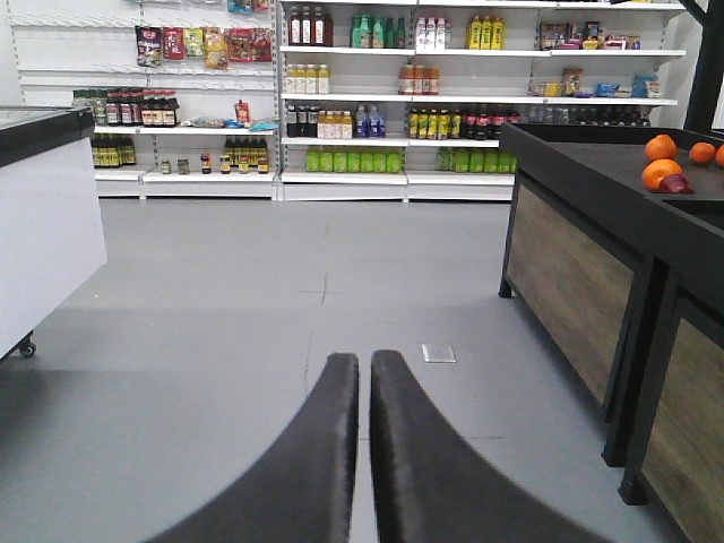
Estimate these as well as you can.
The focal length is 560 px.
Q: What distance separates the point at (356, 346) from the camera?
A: 2.07 meters
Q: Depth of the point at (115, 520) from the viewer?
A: 1.30 meters
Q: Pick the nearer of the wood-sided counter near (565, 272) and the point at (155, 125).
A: The wood-sided counter near (565, 272)
